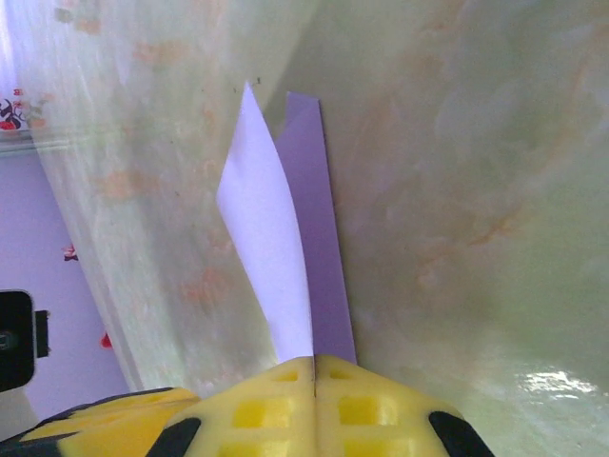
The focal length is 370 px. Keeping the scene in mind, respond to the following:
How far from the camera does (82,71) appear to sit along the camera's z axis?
0.298 metres

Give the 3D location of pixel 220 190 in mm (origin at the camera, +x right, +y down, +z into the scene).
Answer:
(-41, -18, 176)

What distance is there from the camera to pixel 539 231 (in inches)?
3.05

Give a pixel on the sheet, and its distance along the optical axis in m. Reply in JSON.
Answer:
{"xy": [277, 248], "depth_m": 0.144}

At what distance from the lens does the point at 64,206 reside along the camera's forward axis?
0.568m

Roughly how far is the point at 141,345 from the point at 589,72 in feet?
1.472

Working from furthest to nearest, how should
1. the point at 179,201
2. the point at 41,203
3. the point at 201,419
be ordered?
the point at 41,203, the point at 179,201, the point at 201,419

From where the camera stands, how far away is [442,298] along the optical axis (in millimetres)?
100

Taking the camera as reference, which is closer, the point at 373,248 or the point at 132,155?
the point at 373,248

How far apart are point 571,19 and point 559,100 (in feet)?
0.044

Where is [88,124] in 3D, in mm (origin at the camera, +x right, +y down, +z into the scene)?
(-193, -93, 325)

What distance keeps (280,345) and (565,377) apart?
0.114m

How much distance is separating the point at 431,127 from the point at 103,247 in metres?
0.431

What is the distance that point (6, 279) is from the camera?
605 millimetres

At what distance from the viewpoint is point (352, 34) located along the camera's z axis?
99 millimetres

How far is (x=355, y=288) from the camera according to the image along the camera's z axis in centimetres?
12.5

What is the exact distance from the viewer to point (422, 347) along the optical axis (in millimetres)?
110

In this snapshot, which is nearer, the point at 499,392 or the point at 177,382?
the point at 499,392
